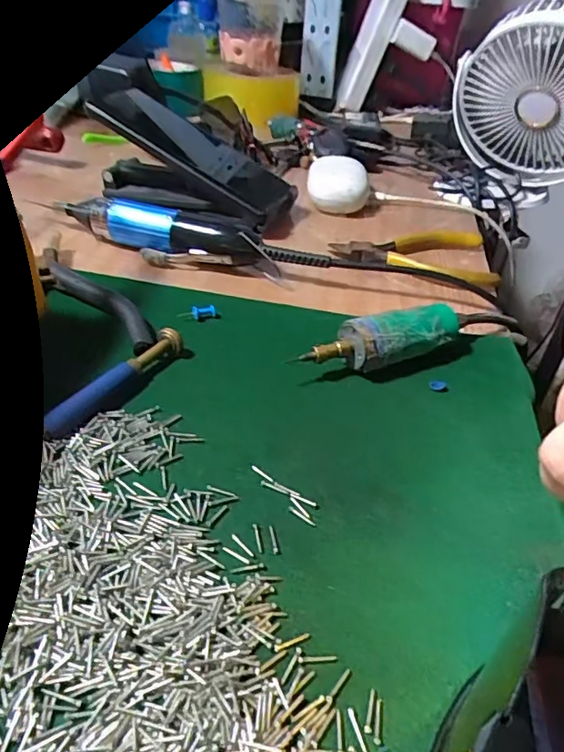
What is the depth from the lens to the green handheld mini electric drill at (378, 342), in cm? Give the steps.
Edge pixels: (294, 360), (459, 319)
True span parallel to the image plane ≈ 9.1 cm
Span in pixels = sqrt((459 - 294)^2 + (360 - 319)^2) = 170 px
Focal length ≈ 550 px
Depth = focal length * true span / span in pixels = 550 * 9.1 / 170 = 29.4 cm
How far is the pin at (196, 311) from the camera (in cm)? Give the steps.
Edge pixels: (177, 316), (218, 312)
True span parallel to the image plane ≈ 2.4 cm
Span in pixels = sqrt((218 - 177)^2 + (316 - 312)^2) = 41 px
Depth = focal length * true span / span in pixels = 550 * 2.4 / 41 = 32.2 cm
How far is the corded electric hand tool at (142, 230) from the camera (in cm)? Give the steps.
Edge pixels: (49, 207), (260, 241)
True span parallel to the image plane ≈ 15.5 cm
Span in pixels = sqrt((260 - 49)^2 + (241 - 207)^2) = 214 px
Depth = focal length * true span / span in pixels = 550 * 15.5 / 214 = 39.8 cm
